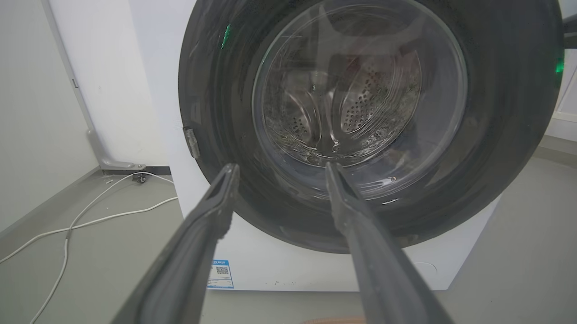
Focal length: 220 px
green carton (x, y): not in view
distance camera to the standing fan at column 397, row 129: not in the image
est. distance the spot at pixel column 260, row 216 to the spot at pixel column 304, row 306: 12 in
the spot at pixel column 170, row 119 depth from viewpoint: 13 in
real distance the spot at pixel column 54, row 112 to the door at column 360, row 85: 44 in
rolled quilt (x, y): not found
